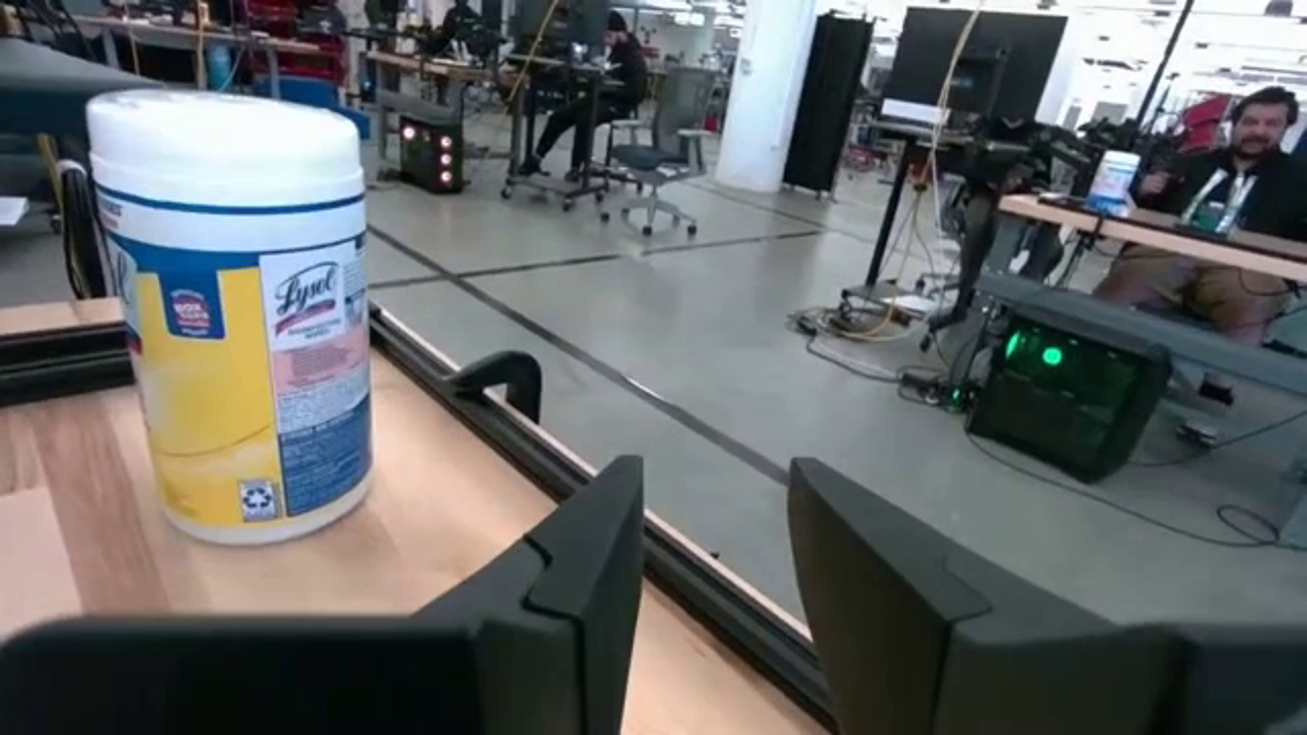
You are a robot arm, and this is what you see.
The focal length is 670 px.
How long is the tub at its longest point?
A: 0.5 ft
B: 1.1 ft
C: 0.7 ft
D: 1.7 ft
C
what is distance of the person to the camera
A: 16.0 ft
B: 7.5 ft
B
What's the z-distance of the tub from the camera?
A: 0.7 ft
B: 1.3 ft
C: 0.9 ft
C
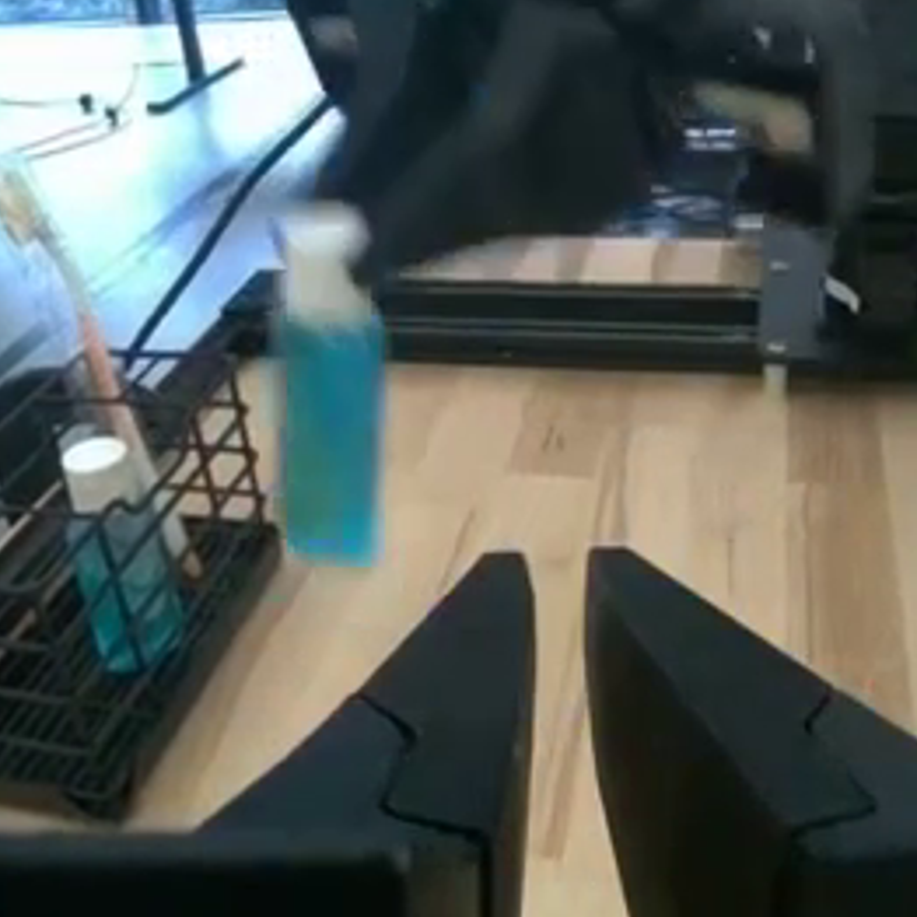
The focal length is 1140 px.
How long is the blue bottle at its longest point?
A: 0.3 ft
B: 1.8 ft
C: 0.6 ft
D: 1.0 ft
A
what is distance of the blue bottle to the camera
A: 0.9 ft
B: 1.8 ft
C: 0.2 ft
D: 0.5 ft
A
